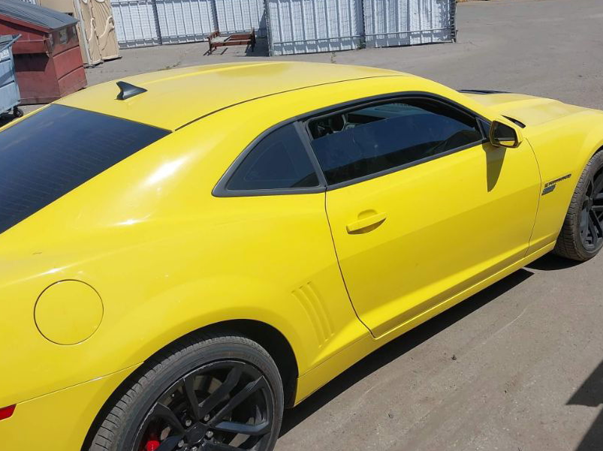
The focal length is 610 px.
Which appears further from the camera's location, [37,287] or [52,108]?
[52,108]

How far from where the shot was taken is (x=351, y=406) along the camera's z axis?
3068 millimetres

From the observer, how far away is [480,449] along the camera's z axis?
2.72 metres

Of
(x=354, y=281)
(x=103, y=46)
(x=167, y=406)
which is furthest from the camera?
(x=103, y=46)

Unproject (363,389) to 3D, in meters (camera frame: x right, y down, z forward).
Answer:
(0.33, 0.85, 3.19)

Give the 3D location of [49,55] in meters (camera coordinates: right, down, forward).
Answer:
(-4.83, -3.26, 12.02)

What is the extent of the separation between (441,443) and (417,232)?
0.98m

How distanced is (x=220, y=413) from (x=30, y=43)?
11.4m

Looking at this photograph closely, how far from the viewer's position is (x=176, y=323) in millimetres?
2108

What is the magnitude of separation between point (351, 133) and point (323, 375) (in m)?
1.16

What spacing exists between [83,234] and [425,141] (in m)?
1.81

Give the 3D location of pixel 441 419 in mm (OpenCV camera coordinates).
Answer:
(672, 935, 2925)

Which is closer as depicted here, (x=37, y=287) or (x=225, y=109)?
(x=37, y=287)

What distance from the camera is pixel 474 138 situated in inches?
132

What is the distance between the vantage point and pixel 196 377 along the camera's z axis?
226 centimetres

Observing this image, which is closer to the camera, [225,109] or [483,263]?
[225,109]

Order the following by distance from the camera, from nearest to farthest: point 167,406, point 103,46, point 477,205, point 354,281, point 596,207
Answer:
1. point 167,406
2. point 354,281
3. point 477,205
4. point 596,207
5. point 103,46

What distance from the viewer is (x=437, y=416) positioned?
2955mm

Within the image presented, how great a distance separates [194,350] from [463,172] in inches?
68.0

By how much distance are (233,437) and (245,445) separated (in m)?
0.06

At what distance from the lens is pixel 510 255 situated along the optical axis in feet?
11.7

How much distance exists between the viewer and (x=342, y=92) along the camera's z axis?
295 centimetres

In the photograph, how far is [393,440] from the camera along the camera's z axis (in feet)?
9.26
